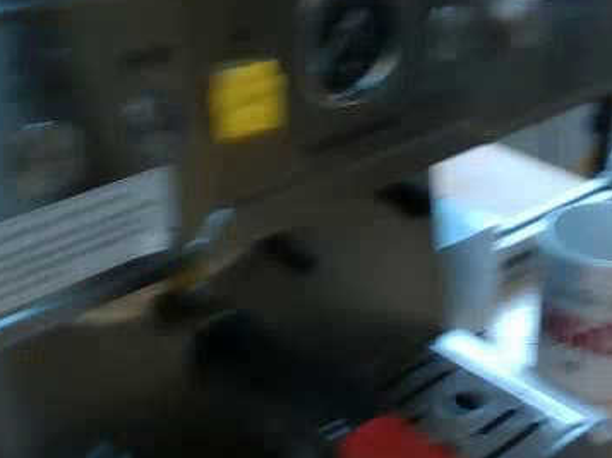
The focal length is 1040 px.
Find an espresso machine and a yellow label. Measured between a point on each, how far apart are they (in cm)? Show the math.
Espresso machine: at (168, 66), depth ≈ 28.2 cm
Yellow label: at (246, 102), depth ≈ 30.3 cm
Offset across the image ≈ 1.9 cm
Depth offset = 30.3 − 28.2 = 2.1 cm
Distance = √(offset across the image² + depth offset²) = √(1.9² + 2.1²) = 2.8 cm
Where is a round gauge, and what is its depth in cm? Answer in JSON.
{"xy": [352, 28], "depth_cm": 32.3}
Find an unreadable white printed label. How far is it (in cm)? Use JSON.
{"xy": [38, 254], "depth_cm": 27.6}
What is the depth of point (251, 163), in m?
0.315
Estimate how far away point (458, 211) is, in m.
0.675
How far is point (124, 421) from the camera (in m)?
0.459
